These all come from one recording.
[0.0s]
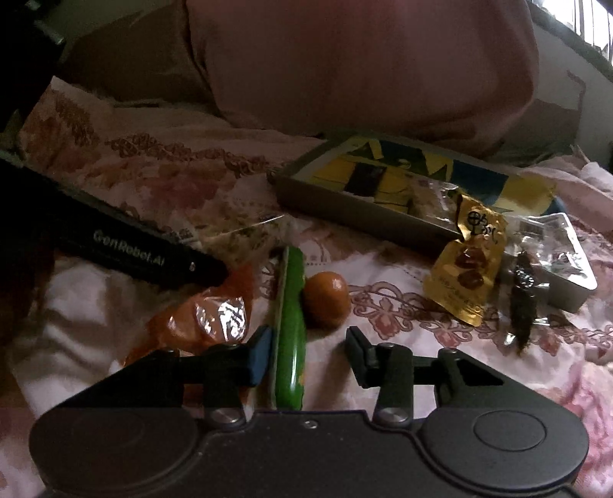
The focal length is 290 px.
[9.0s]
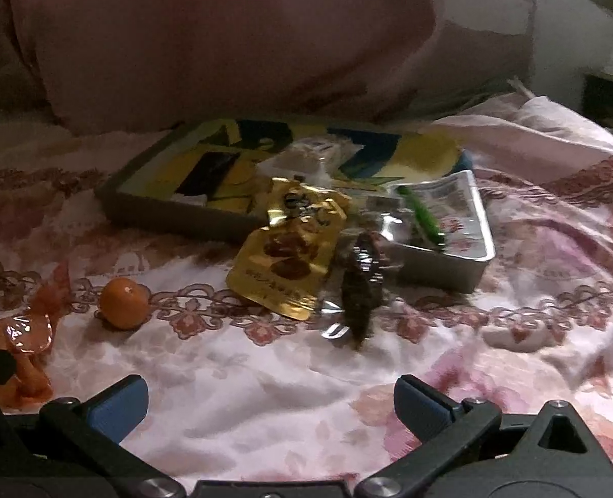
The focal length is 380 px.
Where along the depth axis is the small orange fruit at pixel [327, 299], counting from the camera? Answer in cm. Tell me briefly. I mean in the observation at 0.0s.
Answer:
Approximately 16.5 cm.
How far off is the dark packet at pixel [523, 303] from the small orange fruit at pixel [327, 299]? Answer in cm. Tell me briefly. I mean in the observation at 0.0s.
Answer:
approx 15.3 cm
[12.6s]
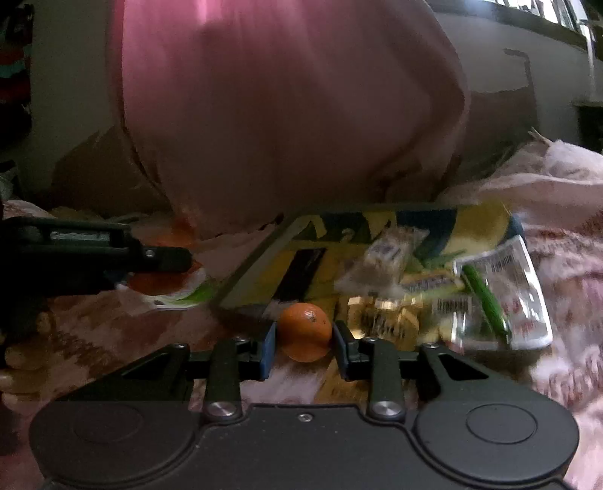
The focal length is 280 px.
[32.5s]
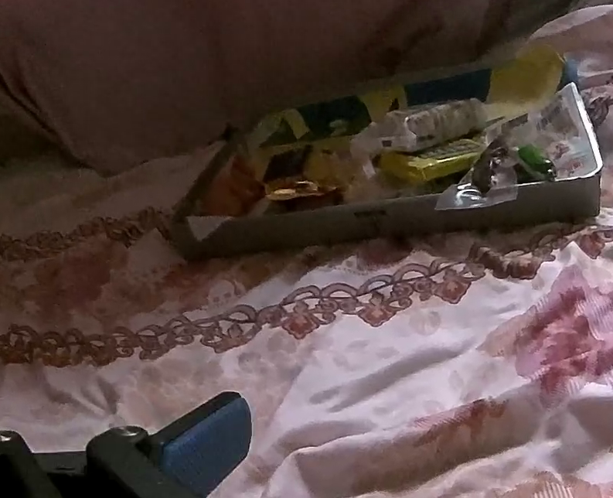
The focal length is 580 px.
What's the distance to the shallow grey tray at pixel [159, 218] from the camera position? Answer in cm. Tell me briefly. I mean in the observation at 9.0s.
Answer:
Looks like 31.6 cm.
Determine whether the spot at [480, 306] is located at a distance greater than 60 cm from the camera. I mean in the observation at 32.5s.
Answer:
no
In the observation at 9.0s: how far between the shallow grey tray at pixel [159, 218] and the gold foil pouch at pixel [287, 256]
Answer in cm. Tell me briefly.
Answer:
13.0 cm
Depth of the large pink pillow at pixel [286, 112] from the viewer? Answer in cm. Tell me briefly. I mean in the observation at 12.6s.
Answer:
Roughly 55.9 cm.
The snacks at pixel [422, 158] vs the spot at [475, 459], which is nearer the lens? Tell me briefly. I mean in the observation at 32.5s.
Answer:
Going with the spot at [475, 459].
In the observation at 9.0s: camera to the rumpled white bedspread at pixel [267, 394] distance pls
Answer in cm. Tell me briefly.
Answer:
The camera is 19.2 cm from the rumpled white bedspread at pixel [267, 394].
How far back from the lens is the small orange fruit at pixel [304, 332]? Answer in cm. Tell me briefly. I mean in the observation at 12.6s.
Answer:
I'd say 12.4 cm.
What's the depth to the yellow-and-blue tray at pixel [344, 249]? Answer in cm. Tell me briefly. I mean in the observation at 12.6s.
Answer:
I'd estimate 40.5 cm.
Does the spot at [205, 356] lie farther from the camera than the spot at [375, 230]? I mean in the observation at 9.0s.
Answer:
no
